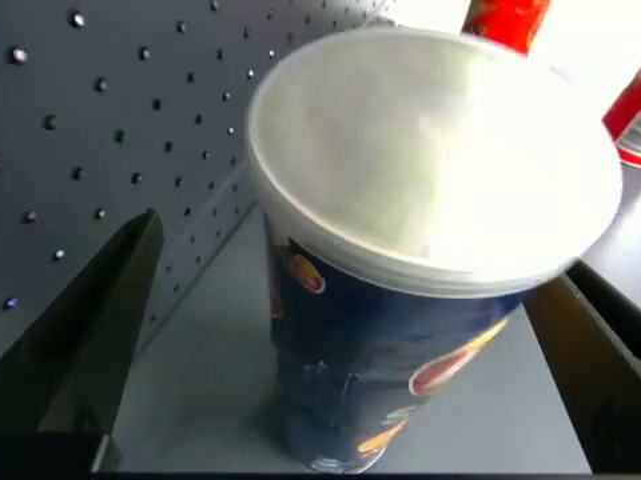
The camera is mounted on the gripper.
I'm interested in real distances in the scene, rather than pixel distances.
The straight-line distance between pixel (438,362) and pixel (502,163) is 4.2 cm.
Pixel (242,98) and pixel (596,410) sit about 24.9 cm from each other.
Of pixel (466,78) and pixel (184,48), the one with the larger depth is pixel (184,48).
